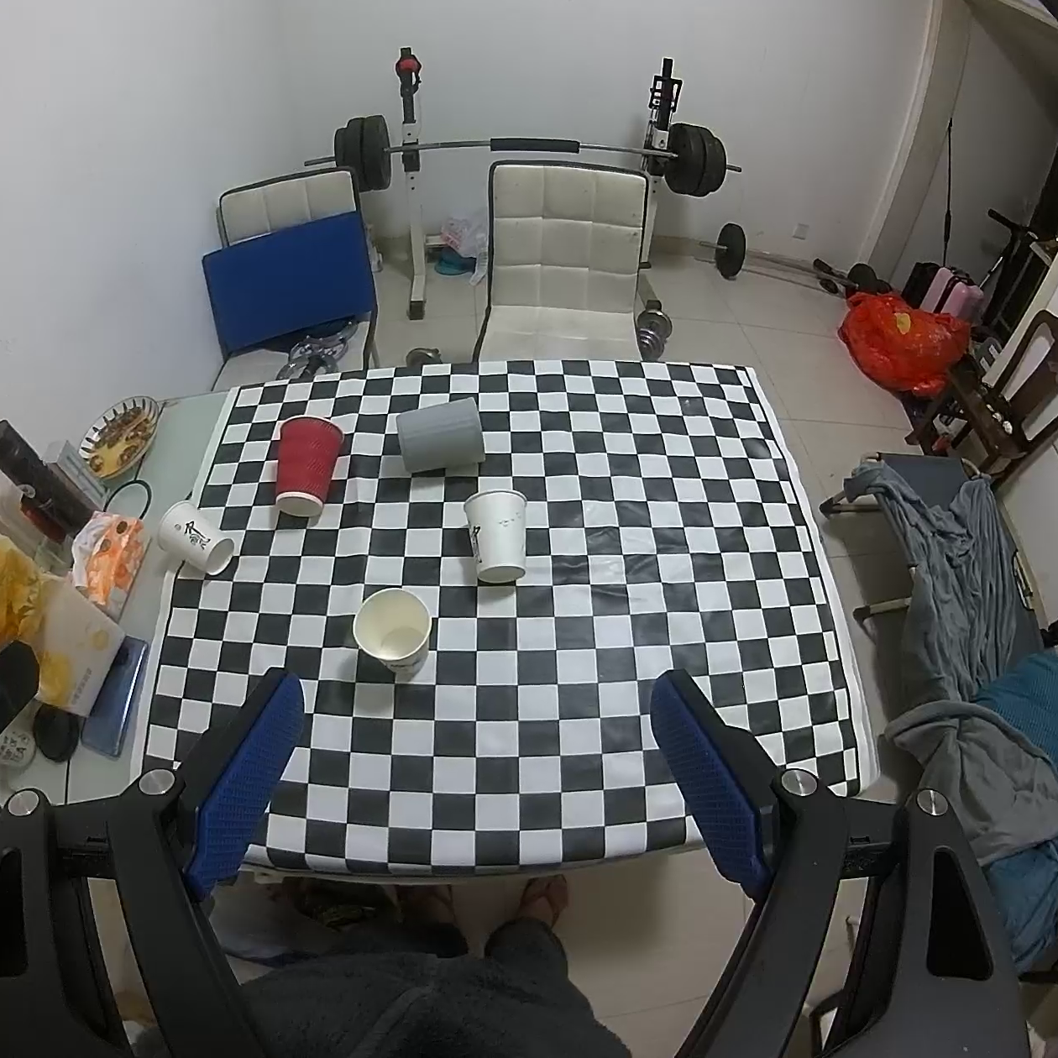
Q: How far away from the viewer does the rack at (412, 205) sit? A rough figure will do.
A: 1.93 meters
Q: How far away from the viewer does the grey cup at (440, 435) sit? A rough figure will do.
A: 0.65 meters
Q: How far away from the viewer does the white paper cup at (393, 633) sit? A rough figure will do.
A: 0.51 meters
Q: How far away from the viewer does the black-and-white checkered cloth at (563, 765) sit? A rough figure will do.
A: 0.52 meters
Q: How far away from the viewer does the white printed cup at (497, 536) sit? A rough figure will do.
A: 0.59 meters
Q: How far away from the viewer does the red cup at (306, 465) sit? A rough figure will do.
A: 0.64 meters
